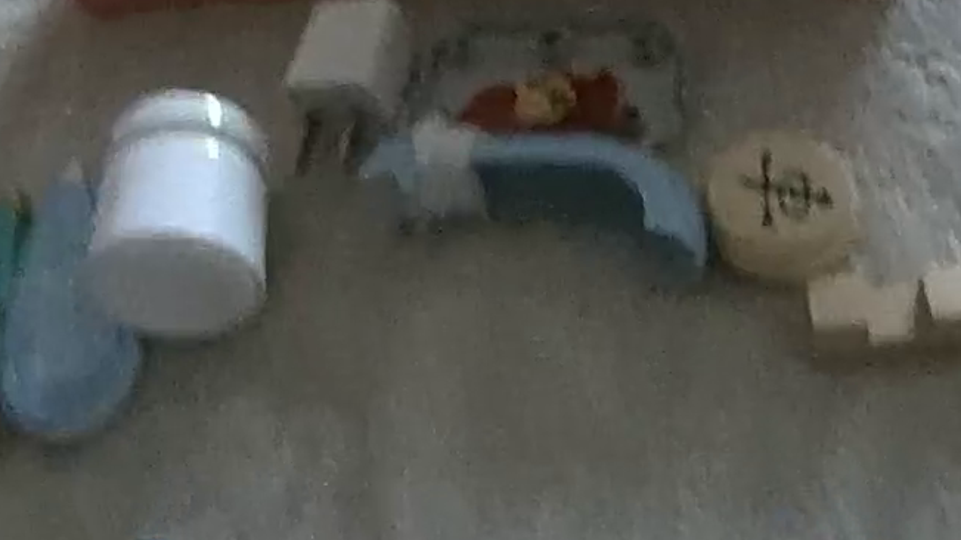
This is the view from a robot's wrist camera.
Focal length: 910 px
Longest visible extent of the white jar in centimetres? Round it. Leave out the unit.
=> 6
